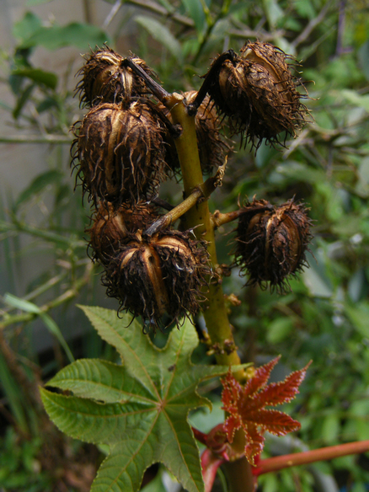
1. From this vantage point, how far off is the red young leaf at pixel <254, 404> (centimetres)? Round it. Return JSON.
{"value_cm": 15}
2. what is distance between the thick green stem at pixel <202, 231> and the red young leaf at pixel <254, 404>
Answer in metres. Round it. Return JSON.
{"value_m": 0.05}
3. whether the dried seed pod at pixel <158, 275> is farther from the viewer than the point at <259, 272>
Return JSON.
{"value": false}
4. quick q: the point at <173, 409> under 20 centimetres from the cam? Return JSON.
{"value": true}
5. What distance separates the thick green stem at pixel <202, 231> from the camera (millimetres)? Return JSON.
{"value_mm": 139}
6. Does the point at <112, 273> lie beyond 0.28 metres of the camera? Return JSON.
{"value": false}
